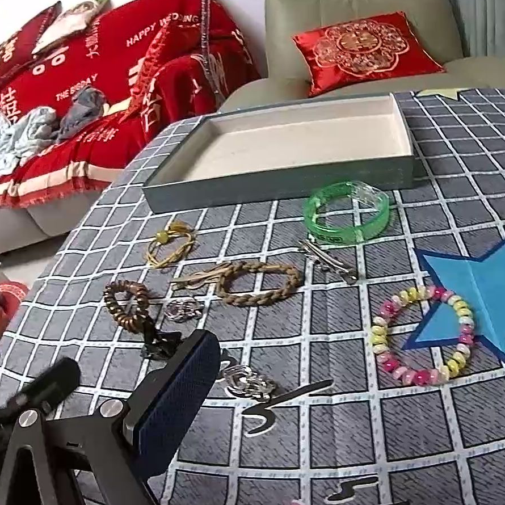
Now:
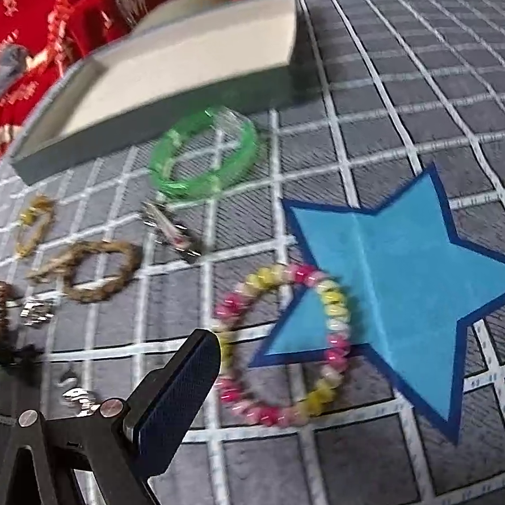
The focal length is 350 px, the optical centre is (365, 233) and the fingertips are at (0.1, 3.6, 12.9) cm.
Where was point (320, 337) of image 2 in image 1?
[453, 330]
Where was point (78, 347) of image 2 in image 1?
[235, 338]
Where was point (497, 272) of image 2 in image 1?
out of view
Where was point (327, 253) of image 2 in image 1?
[451, 282]
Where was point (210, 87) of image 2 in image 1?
[346, 164]
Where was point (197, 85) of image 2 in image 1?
[335, 161]
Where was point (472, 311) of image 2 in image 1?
out of view
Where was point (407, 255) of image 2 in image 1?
[503, 285]
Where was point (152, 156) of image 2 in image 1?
[303, 208]
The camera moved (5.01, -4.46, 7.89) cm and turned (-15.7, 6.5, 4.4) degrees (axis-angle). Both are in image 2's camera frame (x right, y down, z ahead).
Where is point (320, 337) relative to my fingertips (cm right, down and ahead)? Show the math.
Same point in image 1: (453, 330)
Lens distortion: small
Corrected for the turn = (453, 330) rotated by (15.7, -6.5, -4.4) degrees = (413, 226)
Parallax in y = 226 - 337 = -111 px
Pixels from centre = 226 - 233 = -7 px
Depth = (focal length × move down - pixels from centre × move ahead) / parallax = (350 × (-4.46) - (-7) × 7.89) / (-111) = (-1561 - (-55.23)) / (-111) = -1505.77 / (-111) = 13.6 cm
Right of the camera = (x - centre x) × depth / focal length = (320 - 365) × 13.6 / 350 = -1.7 cm
Down from the camera = (y - centre y) × depth / focal length = (337 - 233) × 13.6 / 350 = 4.0 cm
Offset = (right, down, depth) - fingertips = (-1.7, 4.0, 13.6) - (0.1, 3.6, 12.9) = (-1.8, 0.4, 0.7) cm
Between the fingers? yes
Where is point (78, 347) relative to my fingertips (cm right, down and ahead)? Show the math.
Same point in image 1: (235, 338)
Lens distortion: too large to triangulate
Depth by eye ≈ 13.5 cm
Right of the camera ≈ -15.7 cm
Down from the camera ≈ 6.2 cm
Offset = (right, down, depth) - fingertips = (-15.7, 6.2, 13.5) - (0.1, 3.6, 12.9) = (-15.8, 2.6, 0.6) cm
Between the fingers? no
